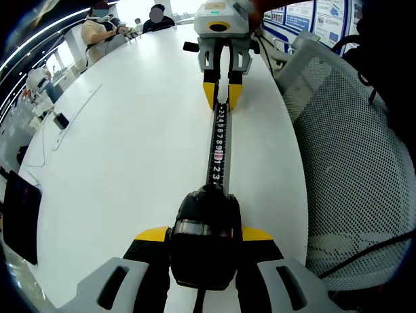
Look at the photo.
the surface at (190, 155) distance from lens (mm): 208
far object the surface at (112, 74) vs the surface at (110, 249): surface at (112, 74)
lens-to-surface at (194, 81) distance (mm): 315
